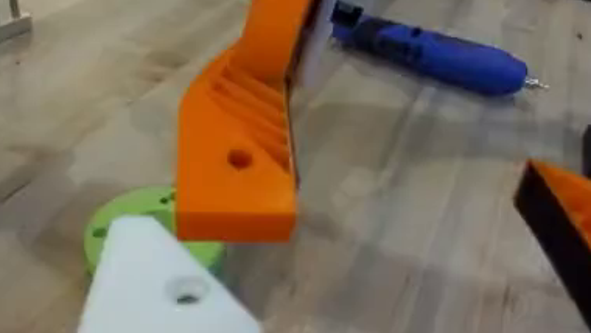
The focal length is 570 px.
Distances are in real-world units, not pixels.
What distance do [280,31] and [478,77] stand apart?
0.431 m

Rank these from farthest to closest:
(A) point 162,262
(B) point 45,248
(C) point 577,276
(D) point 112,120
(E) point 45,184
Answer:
(D) point 112,120 → (E) point 45,184 → (B) point 45,248 → (C) point 577,276 → (A) point 162,262

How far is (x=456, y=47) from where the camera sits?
580 mm

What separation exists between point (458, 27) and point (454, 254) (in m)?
0.412

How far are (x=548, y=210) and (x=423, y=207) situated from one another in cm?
28.8

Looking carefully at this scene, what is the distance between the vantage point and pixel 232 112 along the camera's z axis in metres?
0.178

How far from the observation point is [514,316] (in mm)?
372

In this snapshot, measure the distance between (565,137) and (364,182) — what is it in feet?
0.736

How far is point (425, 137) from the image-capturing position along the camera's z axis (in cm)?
52.1

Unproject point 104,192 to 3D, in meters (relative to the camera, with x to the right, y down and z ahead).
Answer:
(-0.139, 0.019, 0.407)

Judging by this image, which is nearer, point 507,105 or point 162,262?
point 162,262

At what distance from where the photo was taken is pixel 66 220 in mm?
381

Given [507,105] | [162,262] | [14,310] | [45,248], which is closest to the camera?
[162,262]

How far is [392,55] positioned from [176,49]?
23.1 centimetres

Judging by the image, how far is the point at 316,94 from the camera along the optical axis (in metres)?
0.556

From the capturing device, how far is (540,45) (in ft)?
2.349

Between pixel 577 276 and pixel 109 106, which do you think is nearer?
pixel 577 276

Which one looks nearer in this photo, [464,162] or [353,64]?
[464,162]

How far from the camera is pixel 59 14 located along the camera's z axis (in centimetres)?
62.1

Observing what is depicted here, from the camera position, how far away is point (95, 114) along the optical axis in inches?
18.98

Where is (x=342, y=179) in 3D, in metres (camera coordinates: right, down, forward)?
(0.038, 0.010, 0.456)

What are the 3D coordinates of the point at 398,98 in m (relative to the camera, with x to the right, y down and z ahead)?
(0.102, -0.068, 0.569)

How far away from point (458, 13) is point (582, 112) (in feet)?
0.792
